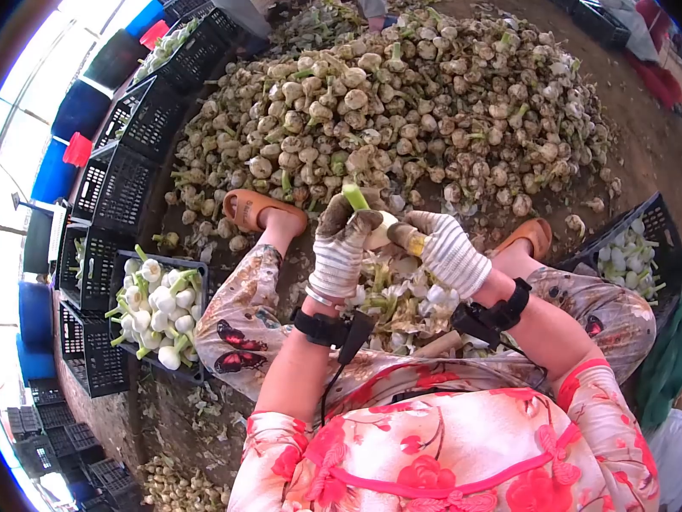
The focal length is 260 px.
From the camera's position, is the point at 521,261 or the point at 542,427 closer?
the point at 542,427

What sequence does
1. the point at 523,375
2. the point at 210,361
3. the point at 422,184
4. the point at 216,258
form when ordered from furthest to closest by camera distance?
the point at 216,258
the point at 422,184
the point at 210,361
the point at 523,375

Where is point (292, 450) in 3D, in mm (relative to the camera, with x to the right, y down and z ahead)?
(-56, 202, 216)

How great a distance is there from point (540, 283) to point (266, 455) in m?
0.57

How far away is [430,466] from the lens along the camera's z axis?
15.2 centimetres

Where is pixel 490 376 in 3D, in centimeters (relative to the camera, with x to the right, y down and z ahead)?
(20.2, 16.3, 28.8)

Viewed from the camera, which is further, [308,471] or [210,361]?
[210,361]

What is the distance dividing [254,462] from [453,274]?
290 mm

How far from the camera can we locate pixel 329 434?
0.21 metres

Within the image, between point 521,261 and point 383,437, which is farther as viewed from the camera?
point 521,261

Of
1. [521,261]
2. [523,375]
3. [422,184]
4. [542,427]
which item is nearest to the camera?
[542,427]

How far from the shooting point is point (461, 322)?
29.2 cm

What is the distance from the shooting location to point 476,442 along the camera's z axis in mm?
152

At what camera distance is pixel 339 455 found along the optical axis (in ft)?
0.59

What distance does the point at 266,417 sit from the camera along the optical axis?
0.27 metres

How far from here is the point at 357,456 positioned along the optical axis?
17.6cm

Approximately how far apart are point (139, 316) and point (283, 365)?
515mm

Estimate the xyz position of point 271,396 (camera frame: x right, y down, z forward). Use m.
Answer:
(-0.089, 0.172, 0.285)

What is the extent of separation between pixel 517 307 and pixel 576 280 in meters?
0.29

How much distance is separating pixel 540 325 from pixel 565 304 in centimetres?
25.4

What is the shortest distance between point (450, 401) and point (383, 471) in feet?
0.32

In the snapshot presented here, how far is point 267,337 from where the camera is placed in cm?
39.8

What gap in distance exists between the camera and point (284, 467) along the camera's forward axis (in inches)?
7.44
